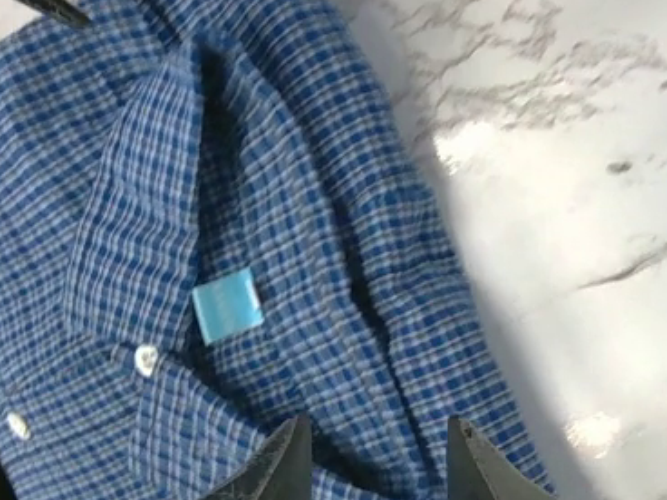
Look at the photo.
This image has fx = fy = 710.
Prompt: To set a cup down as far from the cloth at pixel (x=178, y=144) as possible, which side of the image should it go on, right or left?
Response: Right

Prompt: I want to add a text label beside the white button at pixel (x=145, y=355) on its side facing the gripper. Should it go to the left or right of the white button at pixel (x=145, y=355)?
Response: Right

